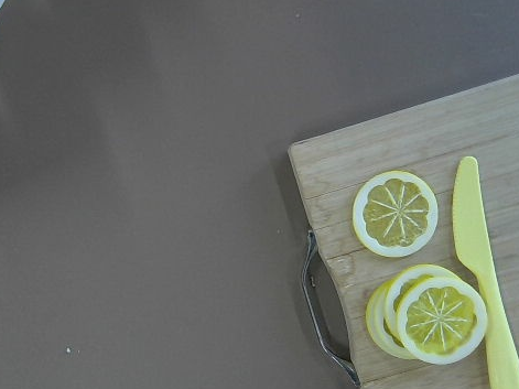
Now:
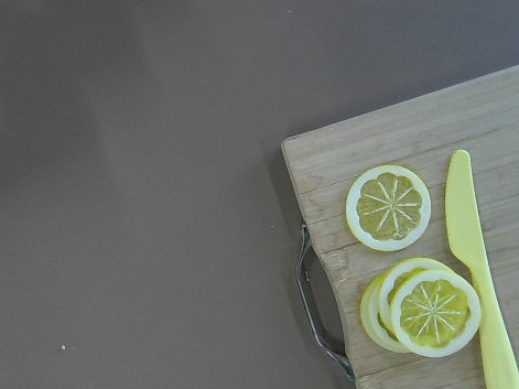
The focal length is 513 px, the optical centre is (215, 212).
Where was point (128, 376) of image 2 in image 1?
[132, 379]
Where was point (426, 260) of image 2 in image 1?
[433, 267]
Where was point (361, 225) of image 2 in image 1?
[368, 231]
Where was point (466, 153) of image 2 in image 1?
[474, 160]
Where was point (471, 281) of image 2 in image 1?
[477, 288]
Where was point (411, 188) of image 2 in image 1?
[418, 195]
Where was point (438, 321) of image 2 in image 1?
[444, 328]
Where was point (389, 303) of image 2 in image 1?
[395, 309]
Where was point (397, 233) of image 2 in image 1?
[403, 239]
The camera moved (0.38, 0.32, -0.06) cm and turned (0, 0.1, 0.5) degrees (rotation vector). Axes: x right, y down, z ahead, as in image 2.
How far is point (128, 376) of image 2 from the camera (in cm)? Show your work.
Match in image 1: (132, 379)
Lens distortion: small
Corrected for the turn = (132, 379) rotated by (0, -0.1, -0.5) degrees = (133, 380)
Parallax in x = 133 - 128 = 5 px, too small to triangulate
Depth by eye ≈ 37.4 cm
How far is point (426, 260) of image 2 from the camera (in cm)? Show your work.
Match in image 1: (433, 267)
Lens distortion: small
Corrected for the turn = (433, 267) rotated by (0, -0.1, -0.5) degrees = (432, 265)
Parallax in x = 432 - 426 = 6 px, too small to triangulate
Depth by eye ≈ 34.1 cm
